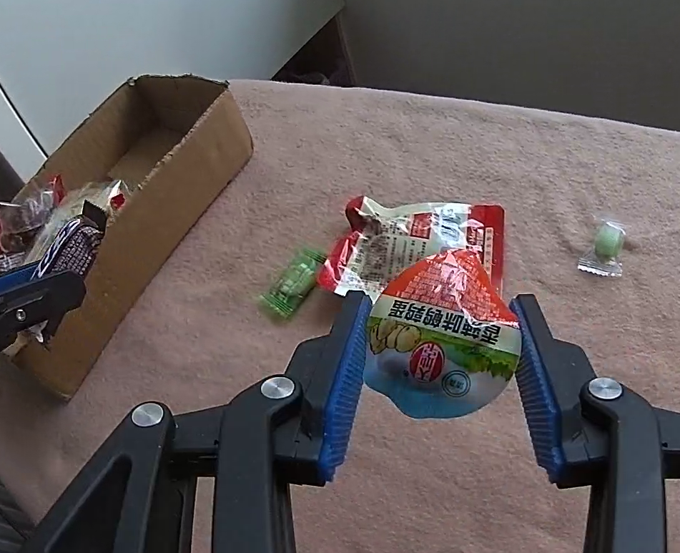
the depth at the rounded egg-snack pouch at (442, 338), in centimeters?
Depth: 10.2 cm.

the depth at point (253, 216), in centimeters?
Depth: 31.3 cm.

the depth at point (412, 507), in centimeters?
Depth: 18.6 cm.

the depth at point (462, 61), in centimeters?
Depth: 74.3 cm.

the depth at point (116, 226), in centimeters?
Depth: 25.7 cm.

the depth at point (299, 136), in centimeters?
Depth: 34.5 cm.

